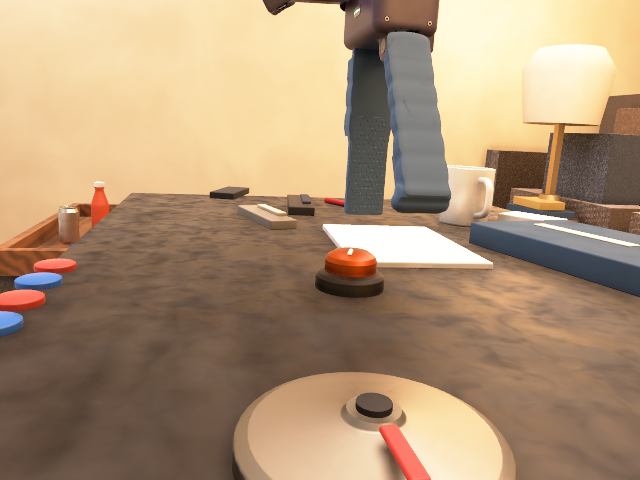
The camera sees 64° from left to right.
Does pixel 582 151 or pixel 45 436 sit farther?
pixel 582 151

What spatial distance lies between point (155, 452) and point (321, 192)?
2.538 meters

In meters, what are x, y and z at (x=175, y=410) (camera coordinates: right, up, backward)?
(-0.072, -0.085, -0.255)

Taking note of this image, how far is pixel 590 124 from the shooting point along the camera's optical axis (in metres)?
2.041

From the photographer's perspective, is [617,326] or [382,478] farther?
[617,326]

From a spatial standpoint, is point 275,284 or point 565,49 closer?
point 275,284

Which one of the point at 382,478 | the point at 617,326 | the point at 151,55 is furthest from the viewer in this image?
the point at 151,55

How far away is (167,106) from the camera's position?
2480 mm

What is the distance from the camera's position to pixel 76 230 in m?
1.637

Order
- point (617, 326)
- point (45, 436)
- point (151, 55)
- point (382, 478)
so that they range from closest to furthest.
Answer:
point (382, 478)
point (45, 436)
point (617, 326)
point (151, 55)

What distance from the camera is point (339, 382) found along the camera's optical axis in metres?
0.258

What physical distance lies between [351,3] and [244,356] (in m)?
0.308

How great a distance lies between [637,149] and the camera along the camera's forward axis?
2.108 meters

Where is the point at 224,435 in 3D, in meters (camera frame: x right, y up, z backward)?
(-0.044, -0.090, -0.236)

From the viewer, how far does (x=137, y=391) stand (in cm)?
27.1

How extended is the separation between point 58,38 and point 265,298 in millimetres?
2409

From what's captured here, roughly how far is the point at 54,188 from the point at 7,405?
8.165ft

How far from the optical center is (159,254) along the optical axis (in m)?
0.559

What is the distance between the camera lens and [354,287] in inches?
17.49

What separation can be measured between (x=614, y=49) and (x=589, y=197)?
1278mm

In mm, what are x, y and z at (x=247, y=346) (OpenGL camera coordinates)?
(-47, -70, -334)

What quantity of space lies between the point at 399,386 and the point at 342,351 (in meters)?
0.081

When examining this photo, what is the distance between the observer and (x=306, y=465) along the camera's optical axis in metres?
0.193
